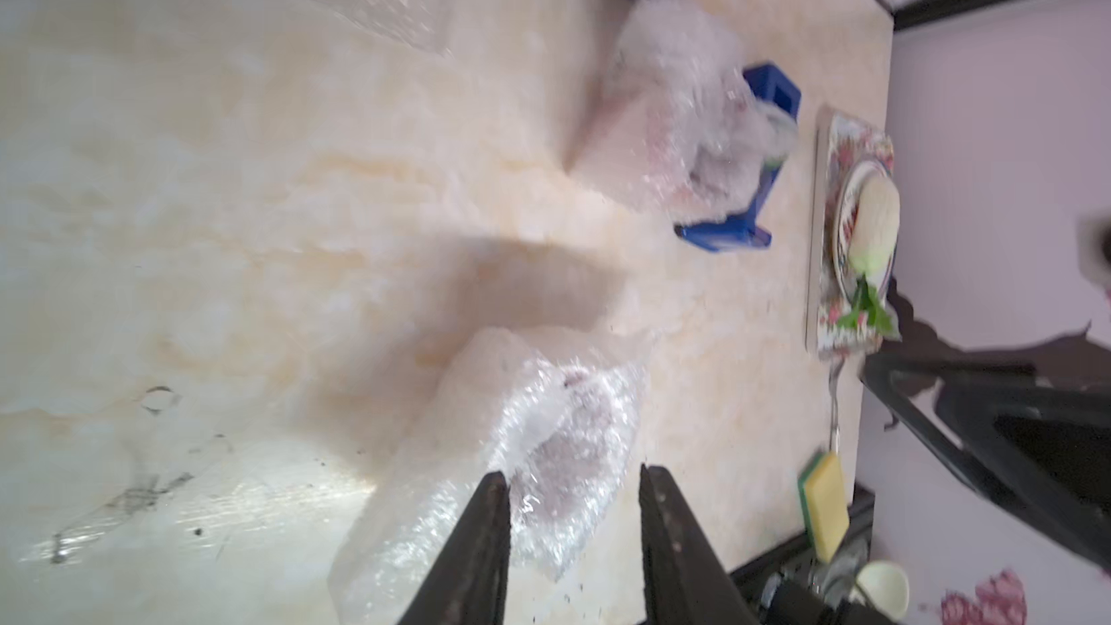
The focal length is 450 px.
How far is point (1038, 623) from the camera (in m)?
0.573
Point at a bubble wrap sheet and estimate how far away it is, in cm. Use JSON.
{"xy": [678, 143], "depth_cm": 27.2}
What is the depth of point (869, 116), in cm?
63.8
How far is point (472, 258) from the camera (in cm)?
29.6
